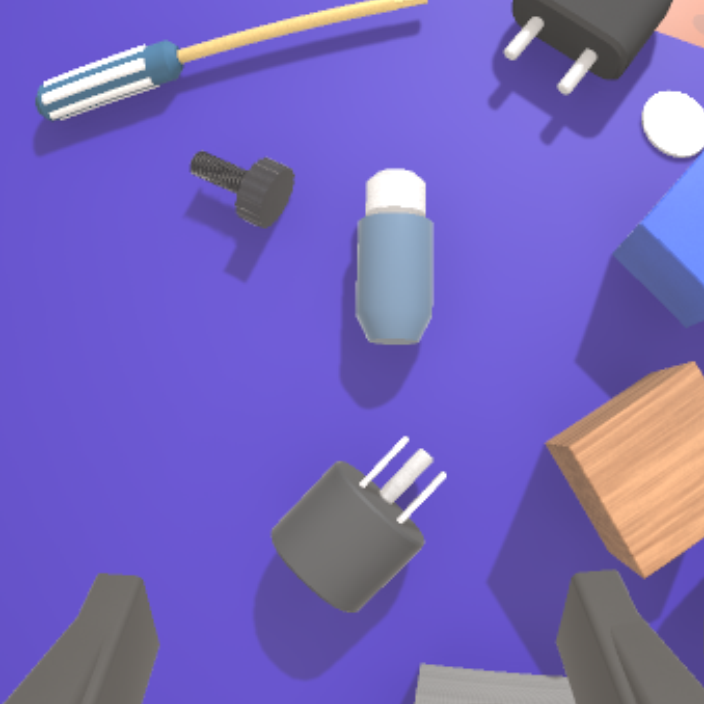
[request] Robot, how far are your fingertips from the cube at (x=700, y=241)? No need to be exact. Tell me briefly.
[reply] Looks like 12 cm.
[request] To center the gripper on the cube at (x=657, y=468), go left or right? Tell me briefly.
[reply] Right.
[request] Are my finger tips less than 5 cm off from the plug at (x=395, y=260)? (Y/N)
[reply] N.
[request] Check whether the bolt lies right of the TCP. (Y/N)
[reply] N.
[request] I wonder which is closer to the gripper fingertips, the plug at (x=354, y=530) or the coin. Answer in a sentence.
[reply] The plug is nearer.
